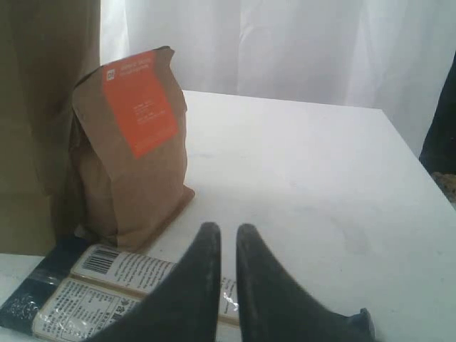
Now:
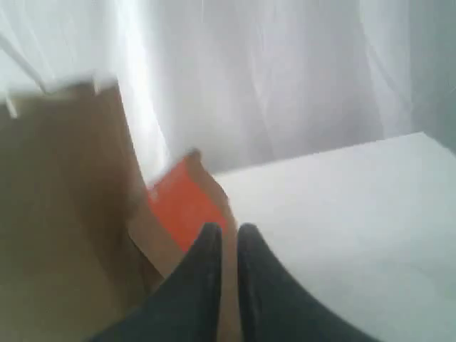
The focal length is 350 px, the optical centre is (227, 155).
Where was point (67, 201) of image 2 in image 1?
[7, 41]
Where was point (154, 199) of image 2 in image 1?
[108, 77]
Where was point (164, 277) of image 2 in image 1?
[100, 161]
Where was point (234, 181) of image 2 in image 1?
[195, 101]
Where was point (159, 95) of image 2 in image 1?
out of view
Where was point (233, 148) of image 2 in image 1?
[199, 68]
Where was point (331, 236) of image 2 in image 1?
[271, 177]
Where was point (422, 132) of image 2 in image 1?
[381, 110]
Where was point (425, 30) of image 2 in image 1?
[422, 12]
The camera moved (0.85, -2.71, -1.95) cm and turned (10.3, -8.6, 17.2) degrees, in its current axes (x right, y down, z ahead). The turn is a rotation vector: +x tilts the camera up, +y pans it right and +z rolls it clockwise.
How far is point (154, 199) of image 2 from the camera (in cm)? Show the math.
Same point in image 1: (108, 77)
Lens distortion: small
Without the rotation = (108, 77) rotated by (-10.3, 8.6, -17.2) degrees = (157, 171)
Disparity in y = 171 - 199 = -28 px
Pixels from centre = 171 - 155 = 16 px
Depth = (focal length · move down - pixels from centre · move ahead) / disparity = (350 · (-2.71) - 16 · (-1.95)) / (-28) = (-948.5 - (-31.2)) / (-28) = -917.3 / (-28) = 32.8 cm
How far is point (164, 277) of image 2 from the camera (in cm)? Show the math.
Same point in image 1: (100, 161)
Lens distortion: small
Without the rotation = (100, 161) rotated by (-10.3, 8.6, -17.2) degrees = (170, 252)
Disparity in y = 252 - 277 = -25 px
Pixels from centre = 252 - 155 = 97 px
Depth = (focal length · move down - pixels from centre · move ahead) / disparity = (350 · (-2.71) - 97 · (-1.95)) / (-25) = (-948.5 - (-189.15)) / (-25) = -759.35 / (-25) = 30.4 cm
